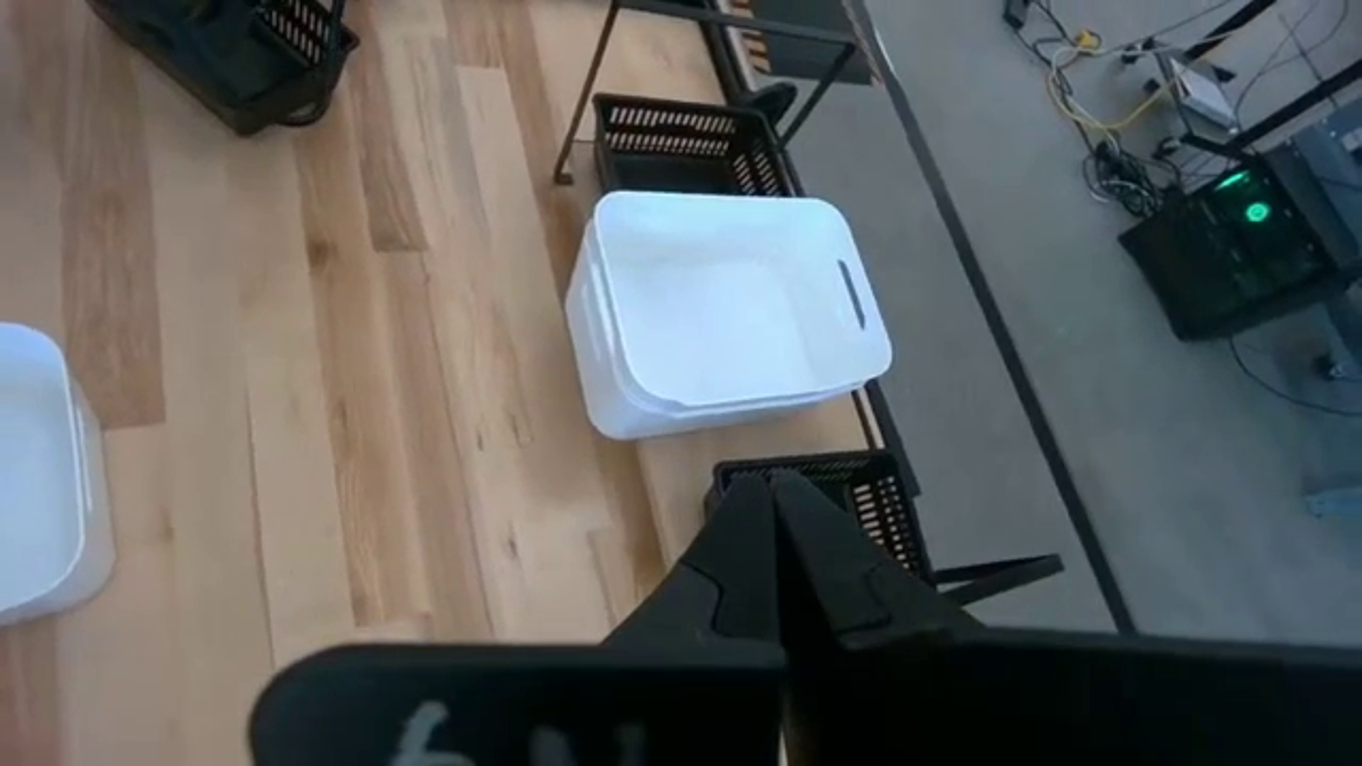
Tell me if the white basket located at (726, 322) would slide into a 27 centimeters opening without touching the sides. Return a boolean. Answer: True
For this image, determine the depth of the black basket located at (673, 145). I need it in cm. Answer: 59.5 centimeters.
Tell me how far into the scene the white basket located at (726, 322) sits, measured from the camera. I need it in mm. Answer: 507 millimeters.
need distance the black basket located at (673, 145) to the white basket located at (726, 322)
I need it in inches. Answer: 7.4 inches.
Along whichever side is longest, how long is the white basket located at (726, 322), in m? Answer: 0.215 meters.
